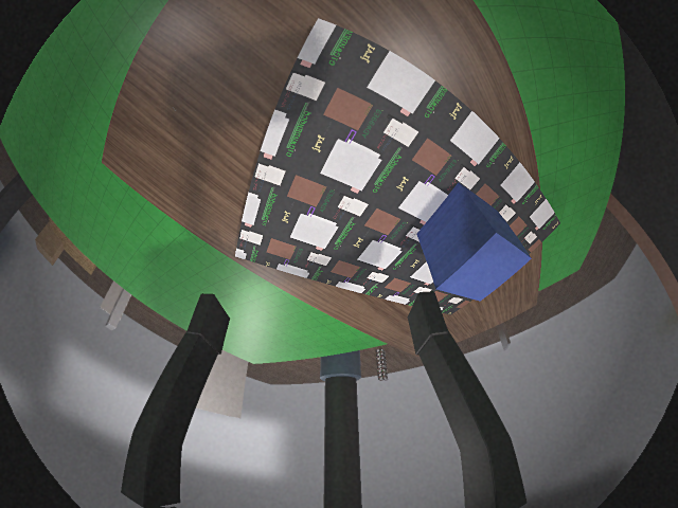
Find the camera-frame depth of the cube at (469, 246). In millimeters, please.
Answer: 100 mm.
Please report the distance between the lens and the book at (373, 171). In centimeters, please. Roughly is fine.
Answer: 12 cm.
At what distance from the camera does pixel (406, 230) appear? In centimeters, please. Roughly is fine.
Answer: 15 cm.
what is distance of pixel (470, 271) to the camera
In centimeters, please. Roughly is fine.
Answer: 11 cm.
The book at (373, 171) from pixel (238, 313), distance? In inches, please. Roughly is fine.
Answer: 9 in.
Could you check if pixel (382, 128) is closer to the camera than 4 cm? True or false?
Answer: False.
